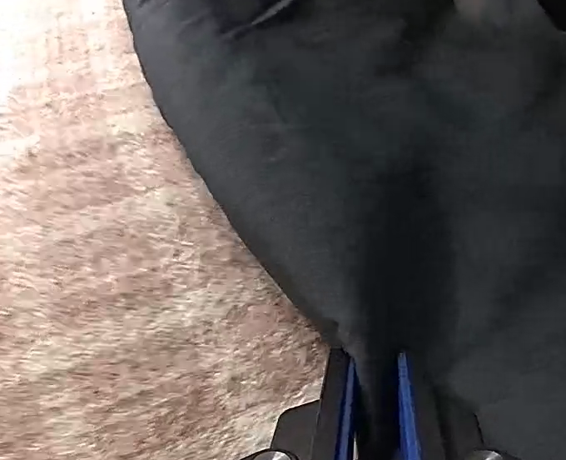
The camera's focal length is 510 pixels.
Tell me if the pants at pixel <470, 179> is nearer to the camera than 8 cm. Answer: No.
What depth does the camera see pixel <330, 307> at, in cm? Leave out the unit. Answer: 12.1
Would pixel <171, 202> be more than 40 cm from the camera in this shot? Answer: No.
Tell me: pixel <209, 441> or pixel <369, 57>, which is nearer the camera? Answer: pixel <209, 441>
hey which is further back, pixel <161, 319> or pixel <404, 0> Answer: pixel <404, 0>
Can you tell how far pixel <34, 79> is from the camera, in cm? Leave out the unit. Answer: 18.7
Could you work out the distance between pixel <369, 57> and pixel <171, 202>, in cm? Leave out the unit. Answer: 9.4
